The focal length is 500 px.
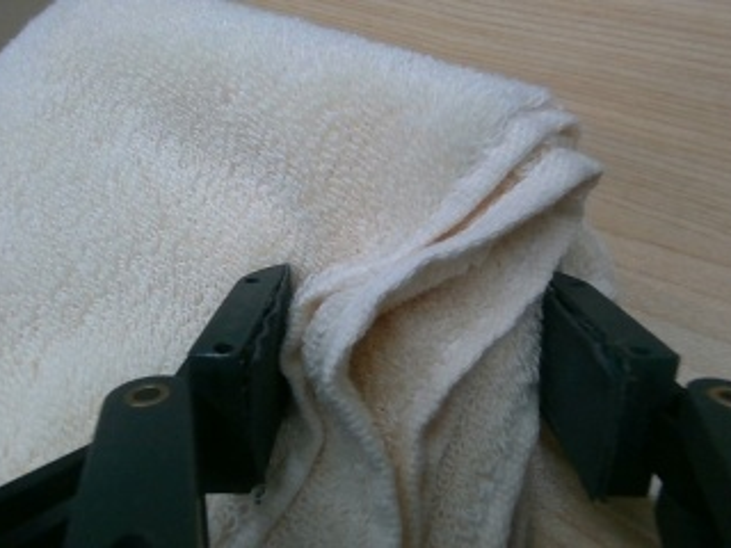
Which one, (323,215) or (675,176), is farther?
(675,176)

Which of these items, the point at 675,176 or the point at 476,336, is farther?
the point at 675,176

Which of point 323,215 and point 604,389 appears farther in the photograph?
point 323,215

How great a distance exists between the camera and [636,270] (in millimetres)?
110

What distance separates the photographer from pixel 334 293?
0.086 m

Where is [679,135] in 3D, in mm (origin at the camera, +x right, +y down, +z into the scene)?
(77, -34, 121)

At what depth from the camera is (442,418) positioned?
8.4cm

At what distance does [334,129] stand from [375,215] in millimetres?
19

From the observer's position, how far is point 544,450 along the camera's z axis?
87 mm

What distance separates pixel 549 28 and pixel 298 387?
13.1cm

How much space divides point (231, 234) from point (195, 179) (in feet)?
0.046

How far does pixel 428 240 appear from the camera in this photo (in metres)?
0.085

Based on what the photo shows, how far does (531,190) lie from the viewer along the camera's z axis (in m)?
0.084

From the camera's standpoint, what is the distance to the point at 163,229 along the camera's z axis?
9.6 centimetres

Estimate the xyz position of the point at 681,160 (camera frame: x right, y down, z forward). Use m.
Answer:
(0.076, -0.027, 0.118)

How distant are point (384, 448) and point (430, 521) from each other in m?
0.015

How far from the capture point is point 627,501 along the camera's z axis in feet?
0.261

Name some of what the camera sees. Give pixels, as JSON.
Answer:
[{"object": "towel", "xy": [115, 172]}]
